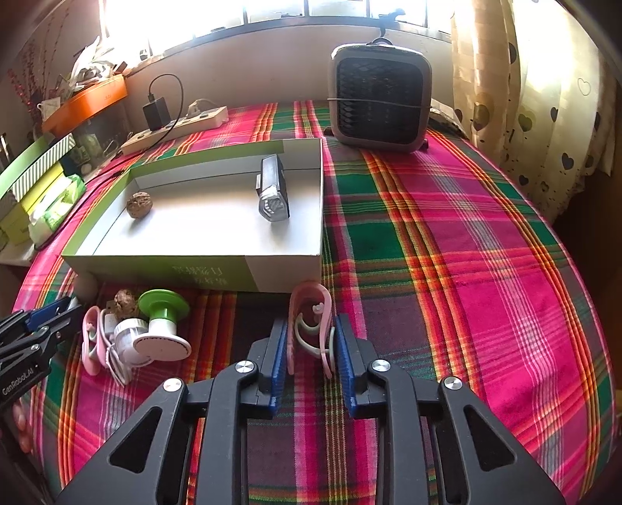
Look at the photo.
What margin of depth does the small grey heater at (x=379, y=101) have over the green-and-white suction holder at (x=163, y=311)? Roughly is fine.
roughly 9 centimeters
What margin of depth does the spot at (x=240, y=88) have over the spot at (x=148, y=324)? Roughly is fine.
roughly 33 centimeters
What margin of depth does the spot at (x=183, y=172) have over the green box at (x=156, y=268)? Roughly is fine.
roughly 10 centimeters
